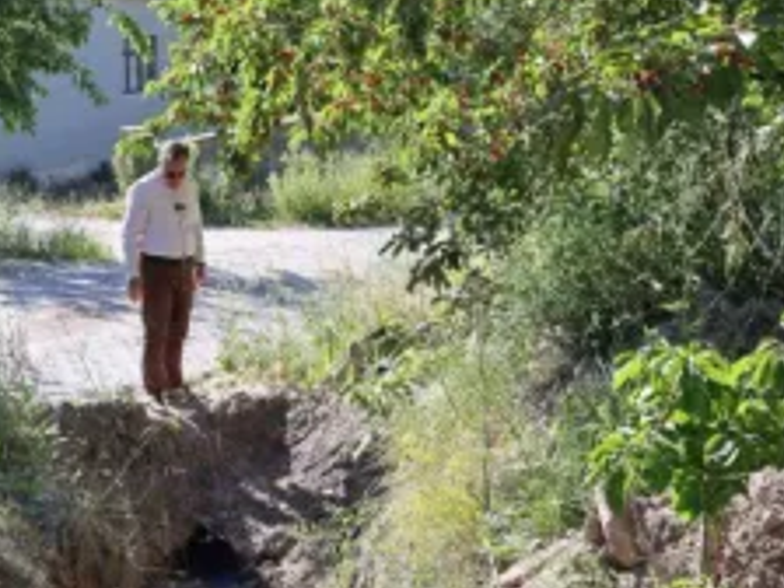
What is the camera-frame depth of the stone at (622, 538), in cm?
659.4
